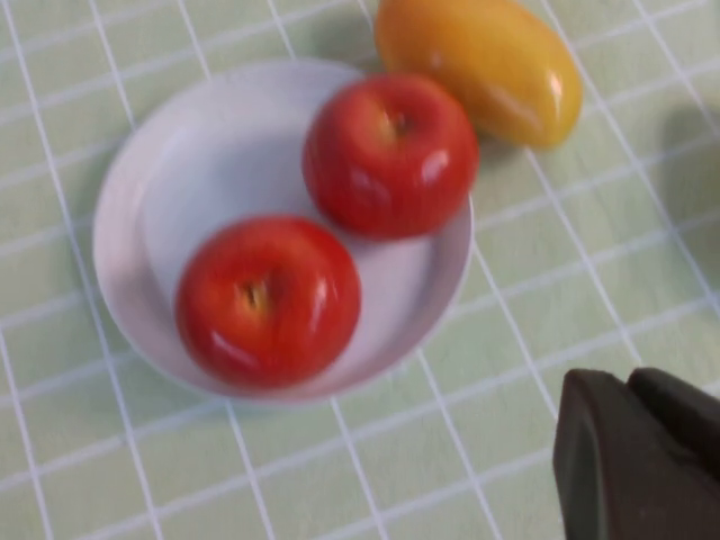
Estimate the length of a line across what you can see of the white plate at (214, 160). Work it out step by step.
Actual size ≈ 17.9 cm
Edge pixels: (160, 108), (384, 371)
Size in the image = √((384 - 160)² + (371 - 108)²) = 345 px
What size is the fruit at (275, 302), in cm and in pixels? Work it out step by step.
Actual size ≈ 7.6 cm
Edge pixels: (176, 302), (360, 302)
Size in the image = 360 - 176 = 184 px
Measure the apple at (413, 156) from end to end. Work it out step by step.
Actual size ≈ 7.8 cm
Edge pixels: (303, 156), (478, 156)
Size in the image = 478 - 303 = 175 px
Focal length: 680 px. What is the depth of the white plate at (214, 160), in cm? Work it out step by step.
Distance = focal length · actual size / size in the image = 680 · 17.9 / 345 = 35.3 cm
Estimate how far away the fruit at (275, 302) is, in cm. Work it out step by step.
Distance = focal length · actual size / size in the image = 680 · 7.6 / 184 = 28.1 cm
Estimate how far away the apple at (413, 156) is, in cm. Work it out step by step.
Distance = focal length · actual size / size in the image = 680 · 7.8 / 175 = 30.3 cm
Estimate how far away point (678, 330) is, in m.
0.335
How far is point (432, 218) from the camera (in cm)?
30.2
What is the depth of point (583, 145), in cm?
36.3
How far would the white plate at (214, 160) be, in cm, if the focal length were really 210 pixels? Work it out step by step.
Distance = focal length · actual size / size in the image = 210 · 17.9 / 345 = 10.9 cm
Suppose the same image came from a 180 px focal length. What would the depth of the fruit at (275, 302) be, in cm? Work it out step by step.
Distance = focal length · actual size / size in the image = 180 · 7.6 / 184 = 7.4 cm
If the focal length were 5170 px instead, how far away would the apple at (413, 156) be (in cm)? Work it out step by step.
Distance = focal length · actual size / size in the image = 5170 · 7.8 / 175 = 230.4 cm
